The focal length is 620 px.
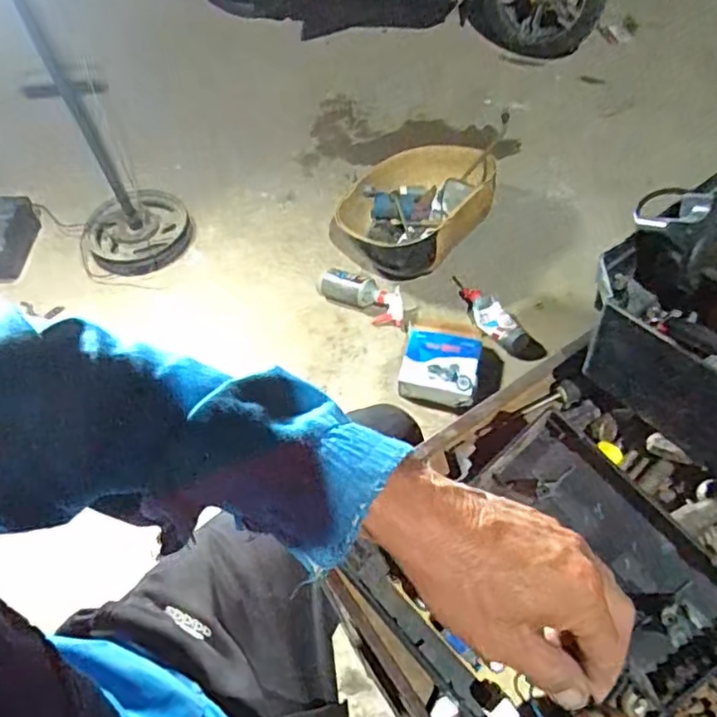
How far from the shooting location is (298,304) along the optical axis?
4.827ft

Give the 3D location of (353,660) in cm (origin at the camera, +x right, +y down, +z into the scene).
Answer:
(-0.9, 51.5, 105.6)

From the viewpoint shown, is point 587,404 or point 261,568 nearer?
point 587,404

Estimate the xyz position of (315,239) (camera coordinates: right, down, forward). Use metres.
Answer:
(-0.107, -0.297, 1.542)

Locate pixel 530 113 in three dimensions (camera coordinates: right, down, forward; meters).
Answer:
(0.507, -0.722, 1.820)

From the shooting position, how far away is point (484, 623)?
30.2 cm

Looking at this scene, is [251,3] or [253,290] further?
[251,3]

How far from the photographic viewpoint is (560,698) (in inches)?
12.51

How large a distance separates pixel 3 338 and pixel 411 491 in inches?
8.38

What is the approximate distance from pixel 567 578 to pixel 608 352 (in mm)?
185

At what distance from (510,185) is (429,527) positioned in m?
1.47

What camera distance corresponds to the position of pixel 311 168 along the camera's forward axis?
1.79 meters

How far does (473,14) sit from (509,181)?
2.901ft

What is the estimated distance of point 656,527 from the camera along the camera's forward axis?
0.39 meters

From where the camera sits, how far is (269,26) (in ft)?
7.04

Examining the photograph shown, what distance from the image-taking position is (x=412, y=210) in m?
1.57

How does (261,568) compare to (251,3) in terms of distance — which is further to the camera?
(251,3)

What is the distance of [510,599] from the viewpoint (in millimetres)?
293

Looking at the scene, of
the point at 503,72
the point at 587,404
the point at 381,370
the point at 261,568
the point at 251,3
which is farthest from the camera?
the point at 251,3

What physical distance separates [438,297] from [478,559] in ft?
4.12

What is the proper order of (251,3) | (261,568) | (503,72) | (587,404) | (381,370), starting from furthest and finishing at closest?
(251,3) → (503,72) → (381,370) → (261,568) → (587,404)

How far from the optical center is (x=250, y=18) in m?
2.16

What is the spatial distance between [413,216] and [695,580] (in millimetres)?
1271
